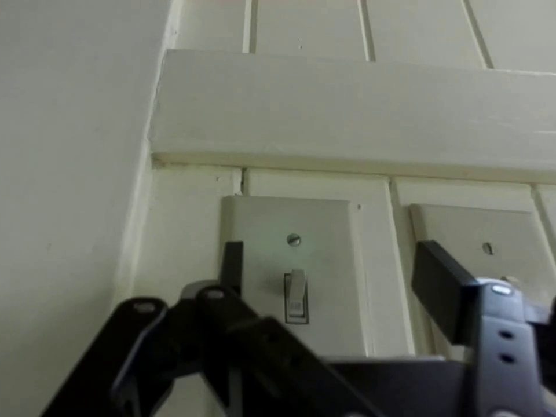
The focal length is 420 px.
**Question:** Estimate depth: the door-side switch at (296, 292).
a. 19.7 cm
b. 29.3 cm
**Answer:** a

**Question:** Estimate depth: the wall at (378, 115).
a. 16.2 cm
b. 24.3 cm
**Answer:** b

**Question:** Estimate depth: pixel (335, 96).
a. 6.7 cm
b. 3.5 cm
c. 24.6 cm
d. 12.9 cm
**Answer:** c

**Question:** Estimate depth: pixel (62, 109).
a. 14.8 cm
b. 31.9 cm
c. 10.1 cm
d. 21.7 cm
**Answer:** d

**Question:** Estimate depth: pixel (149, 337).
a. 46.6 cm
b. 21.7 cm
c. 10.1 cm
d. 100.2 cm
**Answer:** c

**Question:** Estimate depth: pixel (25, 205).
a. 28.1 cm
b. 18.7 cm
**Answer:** b

